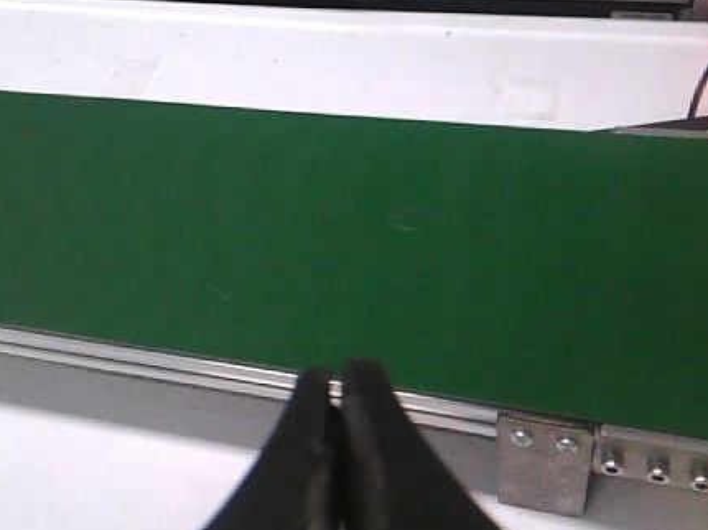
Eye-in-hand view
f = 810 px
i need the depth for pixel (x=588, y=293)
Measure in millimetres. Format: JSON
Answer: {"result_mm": 320}
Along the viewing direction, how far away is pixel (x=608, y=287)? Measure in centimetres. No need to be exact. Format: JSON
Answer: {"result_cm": 32}
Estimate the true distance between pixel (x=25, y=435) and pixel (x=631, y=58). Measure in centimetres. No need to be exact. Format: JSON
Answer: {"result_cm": 41}
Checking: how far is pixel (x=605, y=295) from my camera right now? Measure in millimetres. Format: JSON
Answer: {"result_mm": 318}
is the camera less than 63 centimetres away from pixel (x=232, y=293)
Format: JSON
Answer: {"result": true}
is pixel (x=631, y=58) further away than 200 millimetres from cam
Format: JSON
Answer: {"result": true}
